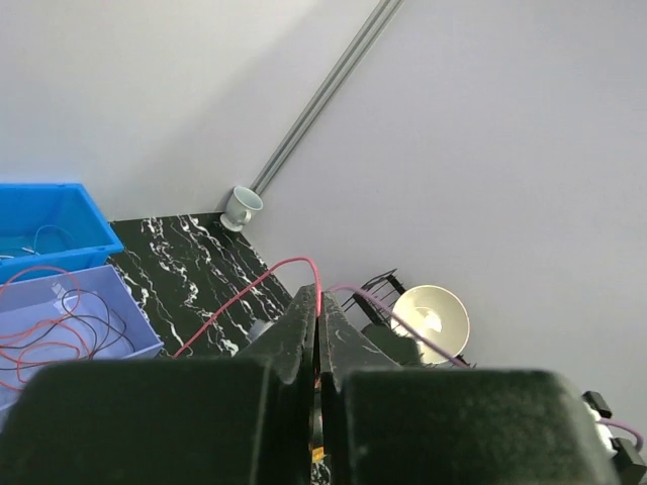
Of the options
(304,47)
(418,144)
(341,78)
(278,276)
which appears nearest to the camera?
(304,47)

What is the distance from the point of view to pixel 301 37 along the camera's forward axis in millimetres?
770

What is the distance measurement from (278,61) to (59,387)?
0.837 meters

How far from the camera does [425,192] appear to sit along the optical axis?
0.864 meters

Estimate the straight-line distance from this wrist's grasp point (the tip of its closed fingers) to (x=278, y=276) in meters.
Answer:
0.909

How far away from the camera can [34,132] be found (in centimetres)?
55.7

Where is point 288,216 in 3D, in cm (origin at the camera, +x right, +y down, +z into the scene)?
(-9.7, -7.9, 105.3)

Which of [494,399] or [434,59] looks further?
[434,59]

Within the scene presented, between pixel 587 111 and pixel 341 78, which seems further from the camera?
pixel 341 78

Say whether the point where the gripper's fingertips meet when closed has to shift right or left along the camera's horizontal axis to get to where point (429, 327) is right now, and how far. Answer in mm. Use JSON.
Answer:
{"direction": "right", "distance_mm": 214}

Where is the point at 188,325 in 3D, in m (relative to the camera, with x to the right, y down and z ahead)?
(-0.261, 0.152, 0.751)

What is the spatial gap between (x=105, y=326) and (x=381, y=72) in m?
0.750

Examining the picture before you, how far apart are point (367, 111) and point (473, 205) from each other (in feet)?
1.053

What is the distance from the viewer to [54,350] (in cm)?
56.7

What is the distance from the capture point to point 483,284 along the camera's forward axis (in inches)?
32.58

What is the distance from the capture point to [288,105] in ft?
2.973

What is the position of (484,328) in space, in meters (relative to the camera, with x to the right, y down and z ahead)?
(0.341, 0.177, 0.838)

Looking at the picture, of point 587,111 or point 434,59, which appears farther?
point 434,59

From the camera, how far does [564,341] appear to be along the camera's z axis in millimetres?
765

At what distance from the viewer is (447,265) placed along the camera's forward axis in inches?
33.89

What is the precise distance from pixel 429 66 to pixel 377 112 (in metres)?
0.143

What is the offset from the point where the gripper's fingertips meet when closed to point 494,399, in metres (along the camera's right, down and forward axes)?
(0.016, -0.006, -0.116)

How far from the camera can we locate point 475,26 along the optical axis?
76.9cm

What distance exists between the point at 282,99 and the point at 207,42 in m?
0.258

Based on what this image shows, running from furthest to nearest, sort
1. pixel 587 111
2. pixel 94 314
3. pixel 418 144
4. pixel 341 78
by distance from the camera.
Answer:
pixel 341 78 → pixel 418 144 → pixel 587 111 → pixel 94 314

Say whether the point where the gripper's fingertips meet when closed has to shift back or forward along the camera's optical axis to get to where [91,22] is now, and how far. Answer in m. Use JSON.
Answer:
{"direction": "forward", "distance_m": 0.347}

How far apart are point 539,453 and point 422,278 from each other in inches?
35.00
